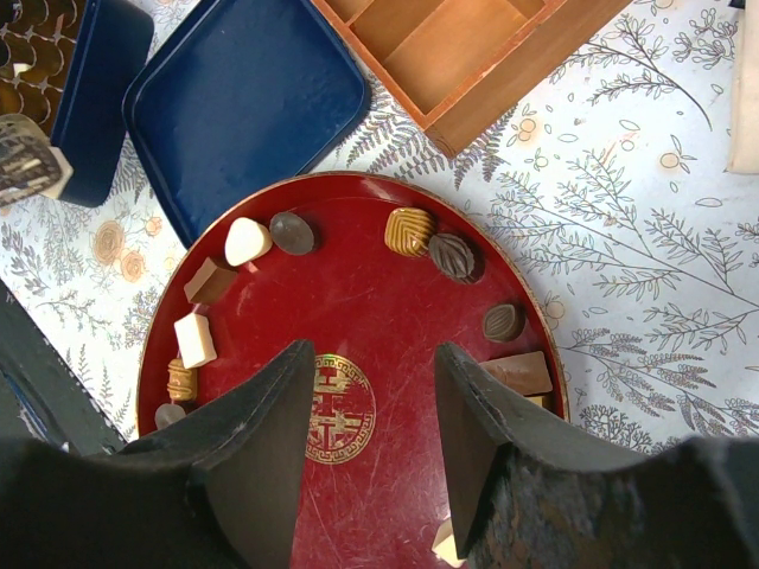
Input: Which should be considered farther from the gripper's fingertips, the glossy red plate at (367, 296) or the blue box at (100, 82)? Answer in JSON.
Output: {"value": "blue box"}
Input: Determine whether the chocolate at (410, 231) must be displaced right or left in the image frame to align with the gripper. Answer in JSON.
Output: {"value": "left"}
Input: Would a 30 cm forward shift leave the gripper's fingertips beyond the chocolate at (410, 231)? Answer in JSON.
Output: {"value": true}
Input: Using the chocolate at (410, 231) as the anchor, which vertical direction in the image is the blue box at (100, 82)? Answer up or down. Answer in JSON.
Output: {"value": "up"}
